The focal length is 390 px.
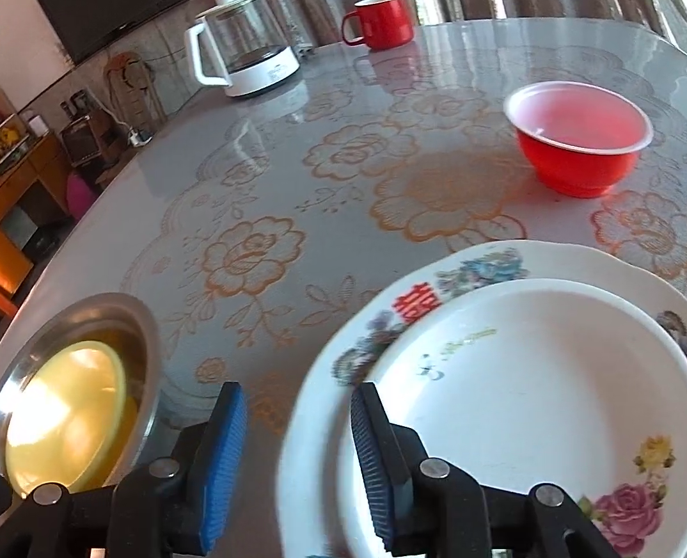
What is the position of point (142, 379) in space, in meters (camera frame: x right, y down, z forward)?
(-0.111, 0.057, 0.194)

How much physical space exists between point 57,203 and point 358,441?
121.52 inches

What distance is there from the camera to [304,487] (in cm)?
13.4

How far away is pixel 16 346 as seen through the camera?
32.6 cm

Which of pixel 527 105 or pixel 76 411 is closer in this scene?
pixel 76 411

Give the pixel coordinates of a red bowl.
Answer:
[577, 143]

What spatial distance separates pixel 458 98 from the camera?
39.6 centimetres

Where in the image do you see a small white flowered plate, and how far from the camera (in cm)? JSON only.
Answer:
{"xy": [549, 416], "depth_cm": 14.8}

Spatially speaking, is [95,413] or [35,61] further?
[35,61]

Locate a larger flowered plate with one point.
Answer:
[671,306]

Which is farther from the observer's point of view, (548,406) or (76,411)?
(76,411)

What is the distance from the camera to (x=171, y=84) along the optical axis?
6.282ft

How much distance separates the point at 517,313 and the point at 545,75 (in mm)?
389

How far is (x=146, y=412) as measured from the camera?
158mm

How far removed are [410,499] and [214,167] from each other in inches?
17.50

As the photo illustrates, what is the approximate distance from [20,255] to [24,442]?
2684 millimetres

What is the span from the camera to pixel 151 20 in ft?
5.287

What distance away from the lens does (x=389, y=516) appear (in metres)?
0.070

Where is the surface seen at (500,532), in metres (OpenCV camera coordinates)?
(0.035, 0.052, 0.066)

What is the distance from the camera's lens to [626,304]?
14.4 centimetres
